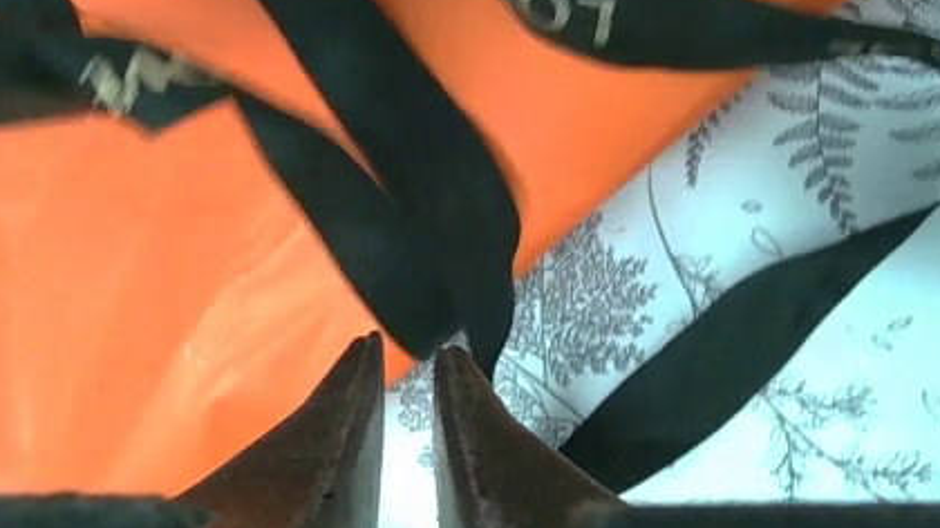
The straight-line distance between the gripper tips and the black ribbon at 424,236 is 6 centimeters.
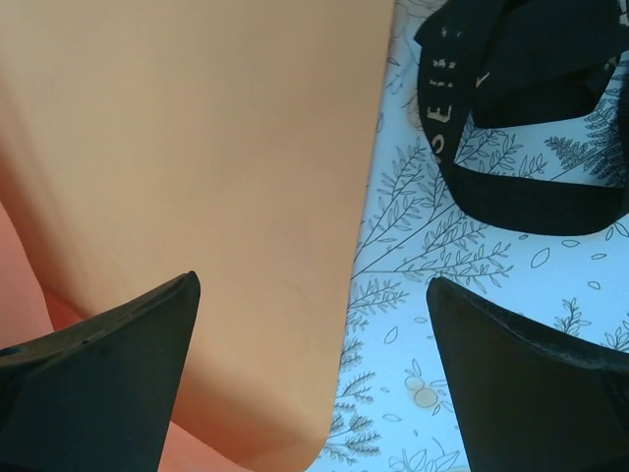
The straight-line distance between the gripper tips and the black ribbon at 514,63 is 10 centimeters.
